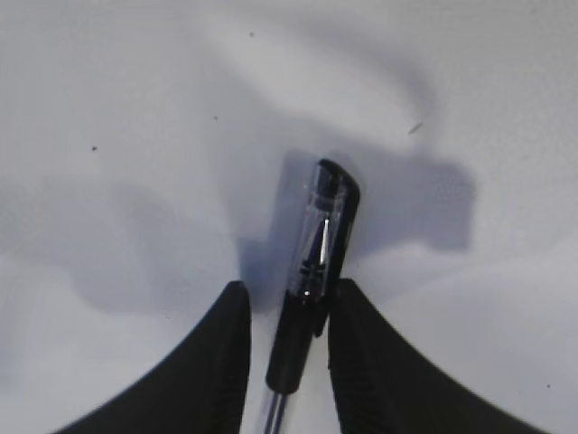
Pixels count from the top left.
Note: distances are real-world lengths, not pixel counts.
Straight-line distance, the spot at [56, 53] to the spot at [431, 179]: 9.5cm.
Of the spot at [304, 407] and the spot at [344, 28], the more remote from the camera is the spot at [304, 407].
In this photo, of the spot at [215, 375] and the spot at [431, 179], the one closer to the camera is the spot at [215, 375].
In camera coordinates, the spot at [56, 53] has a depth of 10.5cm.
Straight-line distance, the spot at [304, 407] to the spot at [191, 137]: 8.9cm.
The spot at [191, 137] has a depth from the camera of 11.0cm.
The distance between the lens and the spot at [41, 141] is 11.2cm.
